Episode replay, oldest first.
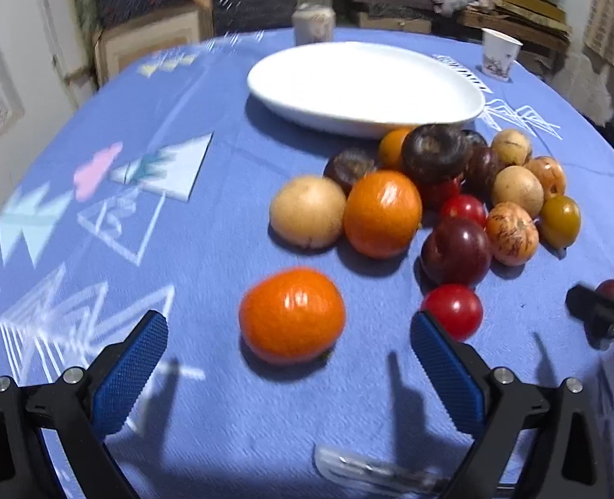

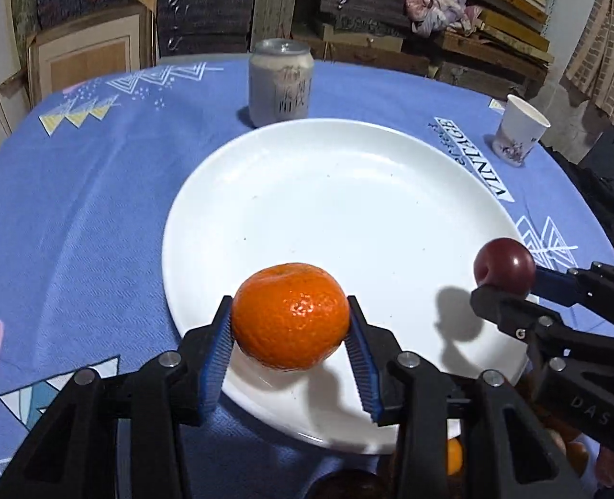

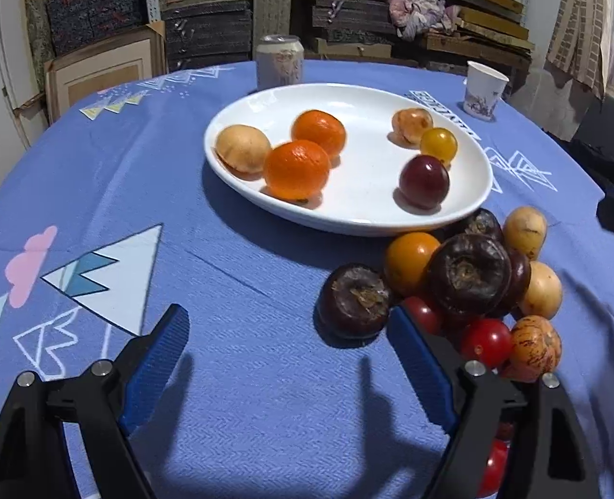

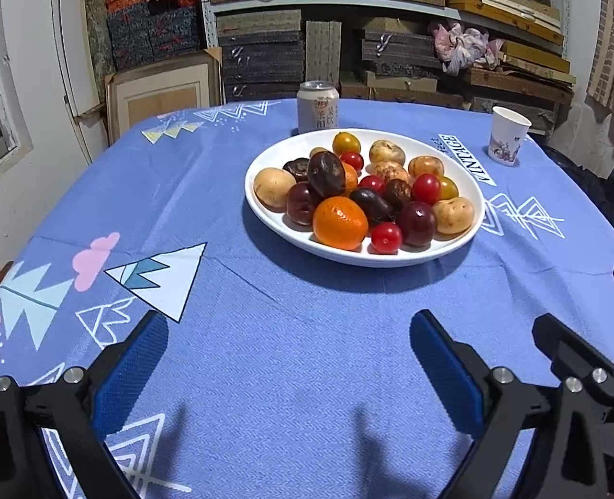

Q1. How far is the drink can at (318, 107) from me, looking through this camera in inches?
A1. 15.5 inches.

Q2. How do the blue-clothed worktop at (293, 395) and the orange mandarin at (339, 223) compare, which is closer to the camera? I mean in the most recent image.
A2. The blue-clothed worktop.

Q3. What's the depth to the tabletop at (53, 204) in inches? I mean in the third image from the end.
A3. 7.6 inches.

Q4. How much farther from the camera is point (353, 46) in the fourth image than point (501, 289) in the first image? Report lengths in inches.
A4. 40.3 inches.

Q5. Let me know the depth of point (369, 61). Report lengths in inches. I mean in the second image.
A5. 41.5 inches.

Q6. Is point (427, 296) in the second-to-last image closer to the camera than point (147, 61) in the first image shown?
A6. Yes.

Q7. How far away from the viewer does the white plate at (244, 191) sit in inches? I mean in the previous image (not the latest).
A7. 6.8 inches.

